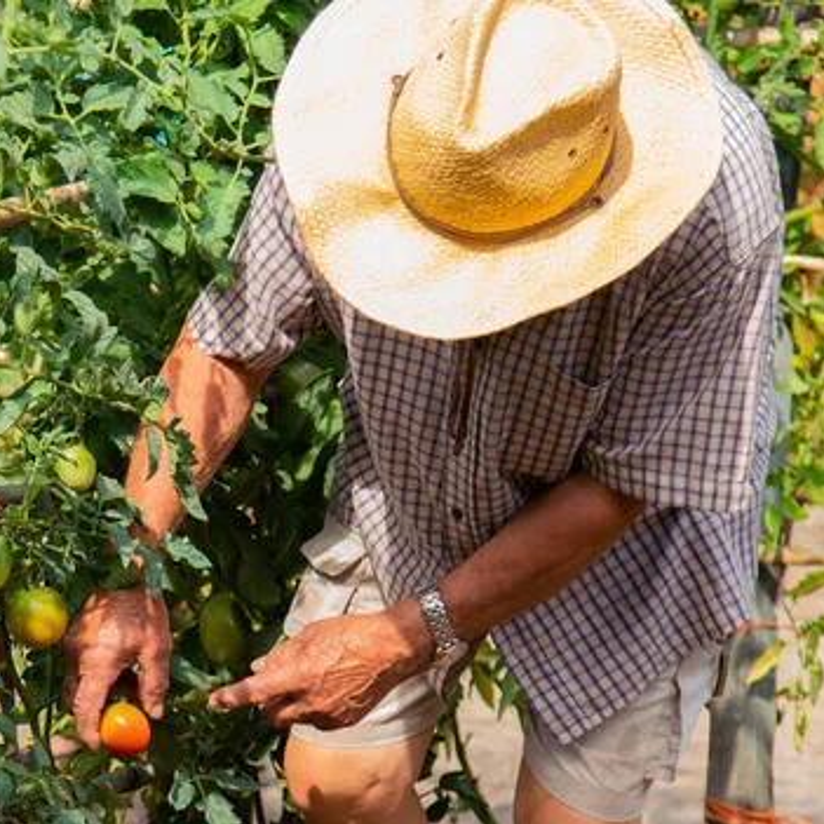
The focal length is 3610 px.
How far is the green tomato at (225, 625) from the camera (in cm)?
356.7
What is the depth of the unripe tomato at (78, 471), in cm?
317.2
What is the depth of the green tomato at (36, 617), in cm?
319.9
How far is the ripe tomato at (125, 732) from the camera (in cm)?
331.3
